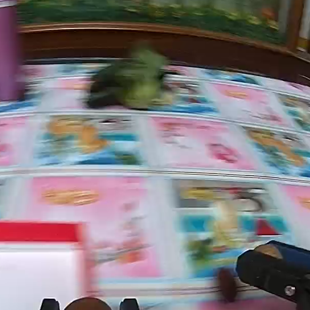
Between the purple flask near <0, 37> and the spot at <263, 229>, the one lying at greater depth is the purple flask near <0, 37>.
The distance from the camera to the green plush toy near <134, 80> is 0.440 m.
For the spot at <194, 28> versus the spot at <141, 103>, the deeper object is the spot at <194, 28>.
In camera coordinates, the spot at <108, 133> has a depth of 0.407 m.
Of the spot at <87, 51> and the spot at <63, 228>, the camera is closer to the spot at <63, 228>.
